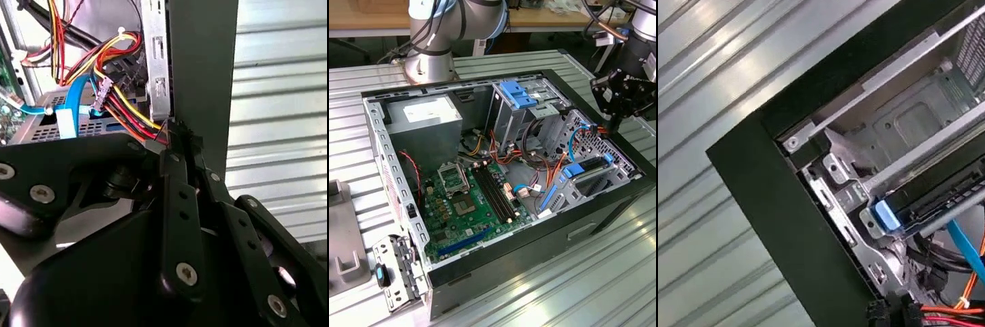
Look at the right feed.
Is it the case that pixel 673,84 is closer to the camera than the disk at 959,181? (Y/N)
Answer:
N.
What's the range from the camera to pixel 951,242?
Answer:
I'd say 32.1 cm.
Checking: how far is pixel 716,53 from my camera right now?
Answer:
I'd estimate 39.4 cm.
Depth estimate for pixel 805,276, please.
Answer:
18.2 cm.
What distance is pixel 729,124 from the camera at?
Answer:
Around 39.0 cm.
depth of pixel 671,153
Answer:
Depth: 40.8 cm.
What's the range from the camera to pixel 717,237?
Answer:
38.9 cm from the camera.
